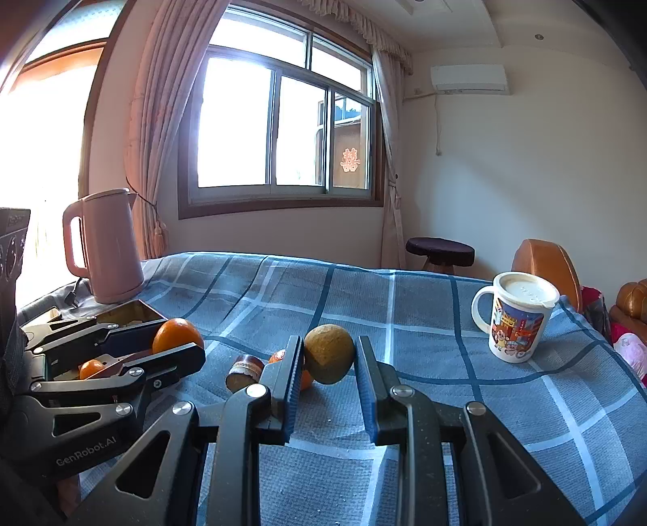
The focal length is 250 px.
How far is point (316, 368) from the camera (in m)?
0.106
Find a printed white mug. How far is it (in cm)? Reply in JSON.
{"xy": [524, 298], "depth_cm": 22.4}
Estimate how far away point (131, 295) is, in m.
0.399
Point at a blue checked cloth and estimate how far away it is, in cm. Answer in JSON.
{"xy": [227, 294], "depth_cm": 39.2}
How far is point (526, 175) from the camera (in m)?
1.494
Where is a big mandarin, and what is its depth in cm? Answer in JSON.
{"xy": [176, 333], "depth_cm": 12.7}
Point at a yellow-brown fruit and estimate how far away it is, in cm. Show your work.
Pixel: (328, 349)
Opposite edges: (329, 324), (329, 384)
Size in pixels = 384 - 324 = 60 px
Real size ≈ 2.8 cm
Distance from the camera = focal length · real size / size in pixels = 250 · 2.8 / 60 = 11.7 cm
